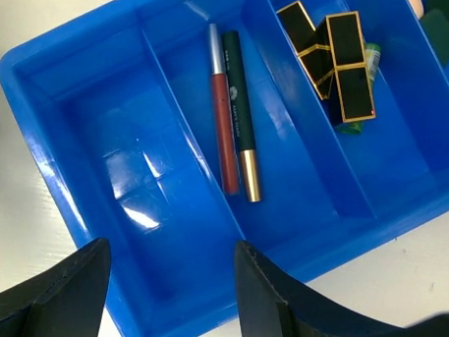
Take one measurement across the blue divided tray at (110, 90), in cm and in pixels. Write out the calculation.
True size ≈ 25.6 cm
Edge pixels: (62, 213), (423, 35)
Apparent size = √((423 − 62)² + (213 − 35)²) = 402 px
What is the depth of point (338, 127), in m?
0.292
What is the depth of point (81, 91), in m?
0.299
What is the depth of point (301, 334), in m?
0.065
